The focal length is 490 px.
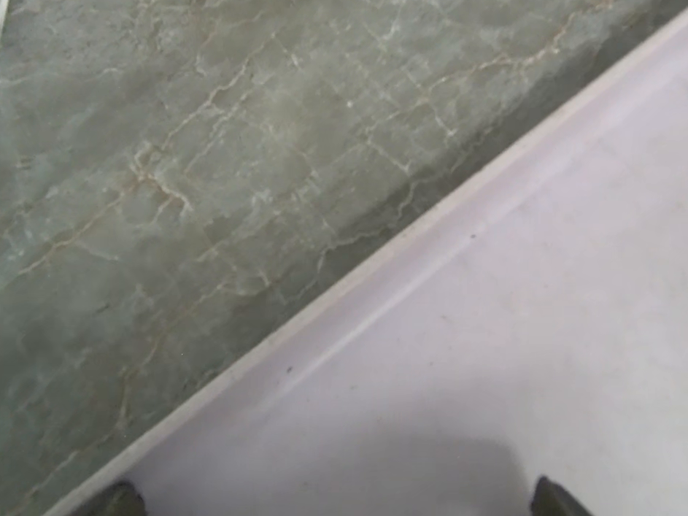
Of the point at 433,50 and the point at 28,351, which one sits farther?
the point at 433,50

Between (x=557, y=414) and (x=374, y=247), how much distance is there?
2.03 inches

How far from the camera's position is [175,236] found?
0.12m

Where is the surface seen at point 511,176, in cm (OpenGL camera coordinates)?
(4.0, 1.9, -11.8)

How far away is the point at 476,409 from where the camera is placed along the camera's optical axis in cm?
10.7

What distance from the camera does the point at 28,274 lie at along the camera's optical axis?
0.12m

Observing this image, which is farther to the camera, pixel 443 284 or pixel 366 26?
pixel 366 26

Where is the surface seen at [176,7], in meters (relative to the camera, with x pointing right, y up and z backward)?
(-0.049, 0.068, -0.138)

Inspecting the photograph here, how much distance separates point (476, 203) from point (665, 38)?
0.220ft

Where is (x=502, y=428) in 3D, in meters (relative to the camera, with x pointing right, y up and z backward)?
(0.033, -0.033, -0.106)

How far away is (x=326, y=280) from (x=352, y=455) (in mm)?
36

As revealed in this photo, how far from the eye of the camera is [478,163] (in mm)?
124

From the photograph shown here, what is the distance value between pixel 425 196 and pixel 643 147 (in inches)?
2.16

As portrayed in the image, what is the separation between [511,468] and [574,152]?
7.1 centimetres

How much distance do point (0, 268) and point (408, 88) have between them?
11.0 cm

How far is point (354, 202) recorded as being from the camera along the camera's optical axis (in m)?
0.12

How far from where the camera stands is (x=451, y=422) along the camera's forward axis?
106mm

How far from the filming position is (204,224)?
12.0cm

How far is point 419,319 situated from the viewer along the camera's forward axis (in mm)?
111

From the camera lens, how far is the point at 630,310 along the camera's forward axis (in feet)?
0.36
